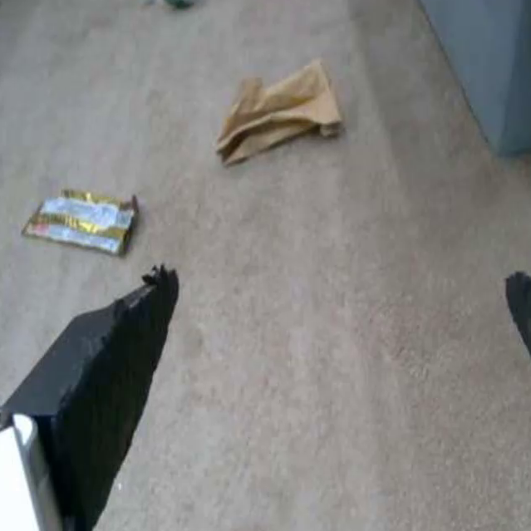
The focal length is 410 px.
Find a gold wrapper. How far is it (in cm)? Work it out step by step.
Location: (81, 221)
Opposite edges: (74, 245), (86, 192)
Size in the image = √((86 − 74)² + (245 − 192)²) = 54 px
Real size ≈ 7.7 cm
Depth = focal length × real size / size in the image = 410 × 7.7 / 54 = 58.5 cm
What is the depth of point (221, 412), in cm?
40.9
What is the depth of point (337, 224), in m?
0.503
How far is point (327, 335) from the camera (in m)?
0.429
